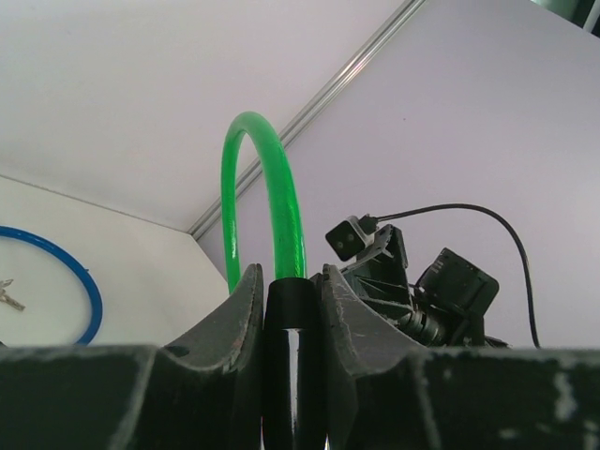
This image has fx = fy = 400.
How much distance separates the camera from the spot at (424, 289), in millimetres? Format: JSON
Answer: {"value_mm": 437}
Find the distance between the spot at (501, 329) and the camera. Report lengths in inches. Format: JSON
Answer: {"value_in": 29.9}
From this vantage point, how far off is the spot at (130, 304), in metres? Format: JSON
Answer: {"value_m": 0.580}
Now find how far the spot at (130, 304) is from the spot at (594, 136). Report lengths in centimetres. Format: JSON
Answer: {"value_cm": 88.5}
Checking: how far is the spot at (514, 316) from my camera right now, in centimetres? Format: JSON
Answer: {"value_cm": 75.7}
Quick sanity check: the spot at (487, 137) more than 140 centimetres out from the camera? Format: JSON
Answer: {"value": false}
